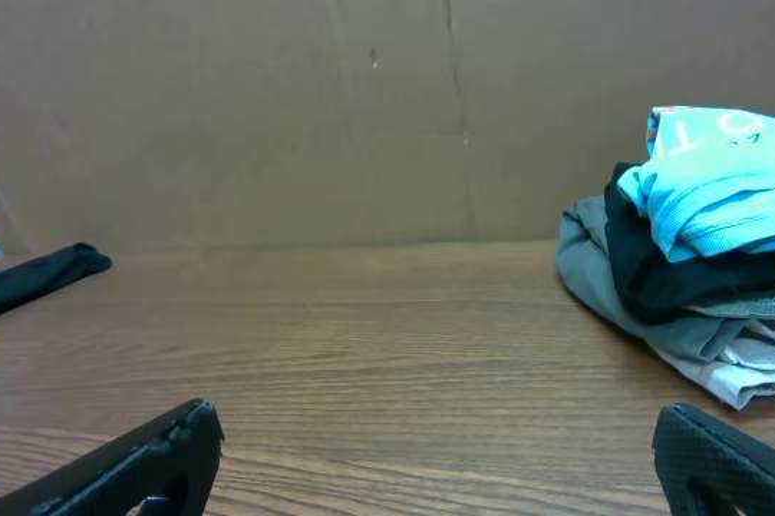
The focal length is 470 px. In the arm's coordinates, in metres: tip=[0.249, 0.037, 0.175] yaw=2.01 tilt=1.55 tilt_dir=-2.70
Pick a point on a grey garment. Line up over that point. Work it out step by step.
Grey garment: at (696, 337)
Spot straight below the gripper: below the picture
Gap right in the picture ≈ 0.168 m
Gap up in the picture ≈ 0.200 m
Picture right, in the arm's axes = (cos(yaw), sin(yaw)) = (cos(2.01), sin(2.01)) = (-0.425, 0.905)
Picture up, in the arm's axes = (-sin(yaw), cos(yaw)) = (-0.905, -0.425)
Move = gap right × picture right + gap up × picture up = 0.168 × (-0.425, 0.905) + 0.200 × (-0.905, -0.425) = (-0.252, 0.067) m
Goal = tip + move = (0.249, 0.037) + (-0.252, 0.067) = (-0.003, 0.104) m
Length of the move = √((-0.252)² + 0.067²) = 0.261 m
Lined up before the move (within 0.02 m)? 0.261 ≥ 0.02, so no
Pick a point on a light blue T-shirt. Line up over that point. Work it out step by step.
Light blue T-shirt: at (748, 185)
Spot straight below the gripper: below the picture
Gap right in the picture ≈ 0.212 m
Gap up in the picture ≈ 0.240 m
Picture right, in the arm's axes = (cos(yaw), sin(yaw)) = (cos(2.01), sin(2.01)) = (-0.425, 0.905)
Picture up, in the arm's axes = (-sin(yaw), cos(yaw)) = (-0.905, -0.425)
Move = gap right × picture right + gap up × picture up = 0.212 × (-0.425, 0.905) + 0.240 × (-0.905, -0.425) = (-0.307, 0.090) m
Goal = tip + move = (0.249, 0.037) + (-0.307, 0.090) = (-0.058, 0.127) m
Length of the move = √((-0.307)² + 0.090²) = 0.320 m
Lined up before the move (within 0.02 m)? 0.320 ≥ 0.02, so no
